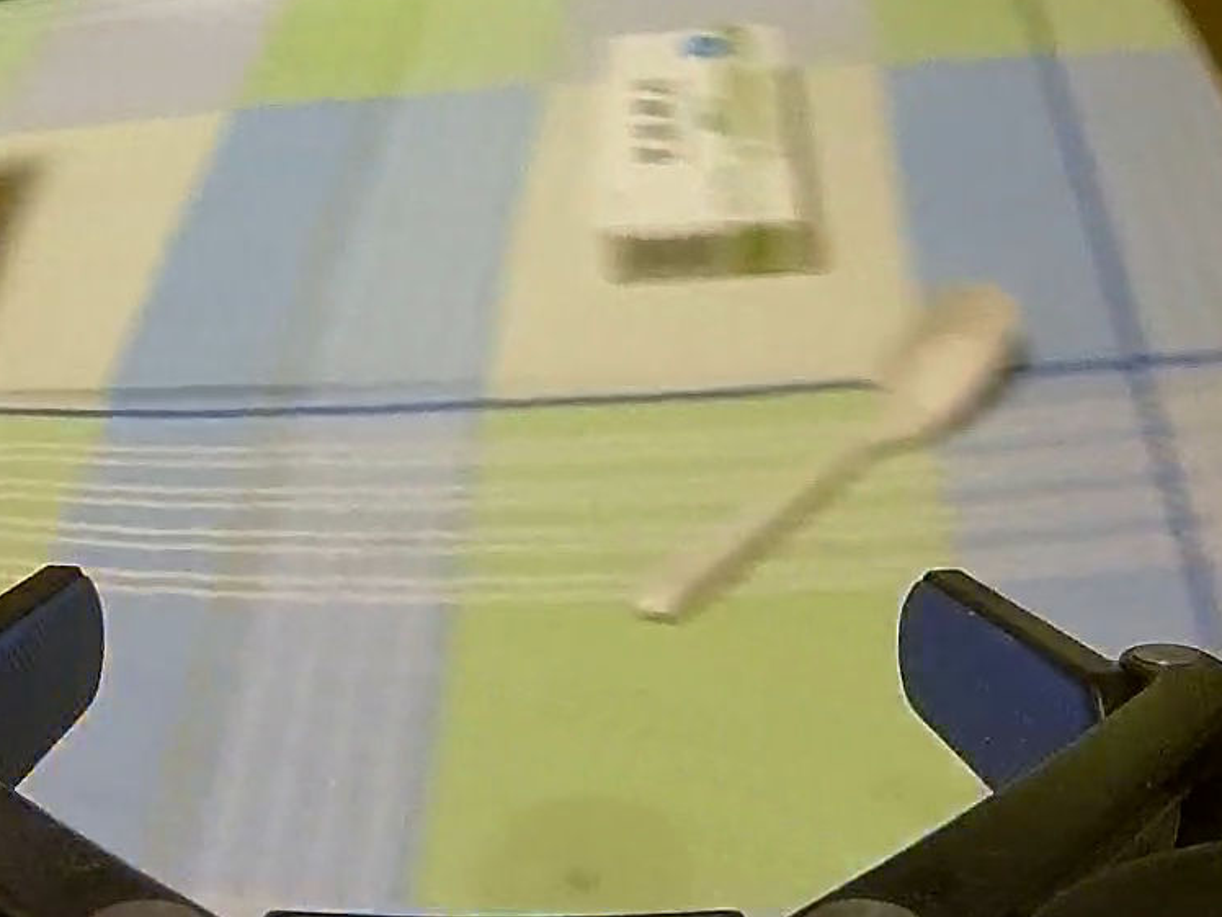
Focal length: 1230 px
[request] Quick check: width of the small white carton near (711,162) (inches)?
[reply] around 3.1 in
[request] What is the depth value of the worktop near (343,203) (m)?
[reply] around 0.500 m
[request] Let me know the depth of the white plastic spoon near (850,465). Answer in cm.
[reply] around 37.0 cm
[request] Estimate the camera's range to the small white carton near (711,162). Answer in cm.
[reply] around 44.2 cm
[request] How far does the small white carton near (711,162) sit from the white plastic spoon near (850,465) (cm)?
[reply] around 12.8 cm
